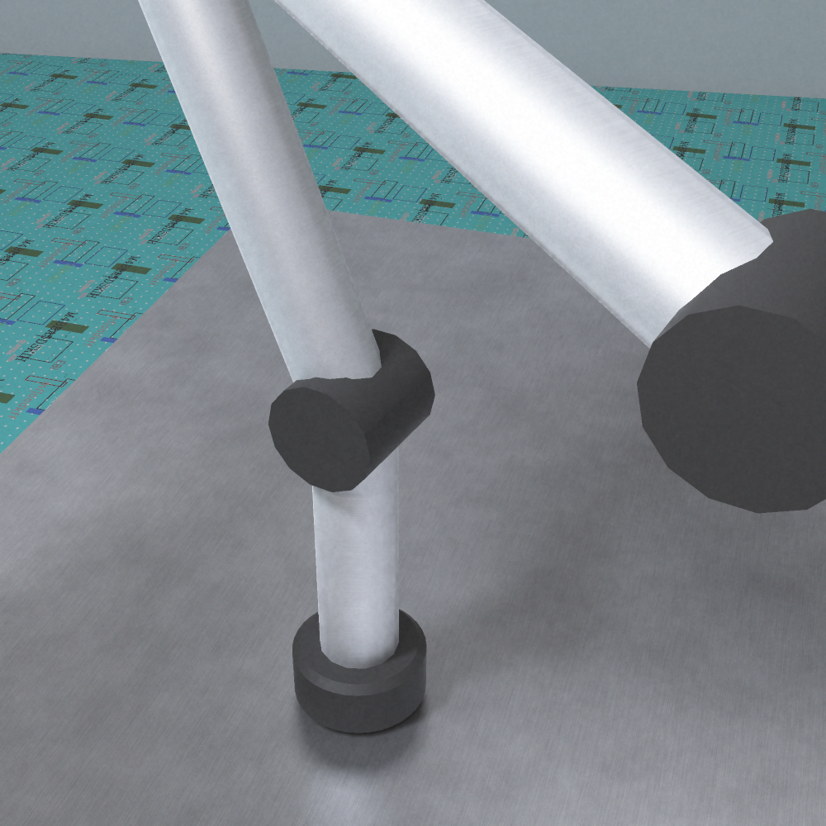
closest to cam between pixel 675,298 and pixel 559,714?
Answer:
pixel 675,298
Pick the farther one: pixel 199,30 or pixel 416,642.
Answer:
pixel 416,642
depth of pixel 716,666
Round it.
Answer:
about 0.69m
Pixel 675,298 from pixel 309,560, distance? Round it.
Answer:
about 0.49m
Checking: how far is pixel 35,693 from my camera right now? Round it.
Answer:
about 0.67m
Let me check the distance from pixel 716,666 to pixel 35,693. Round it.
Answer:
about 0.37m
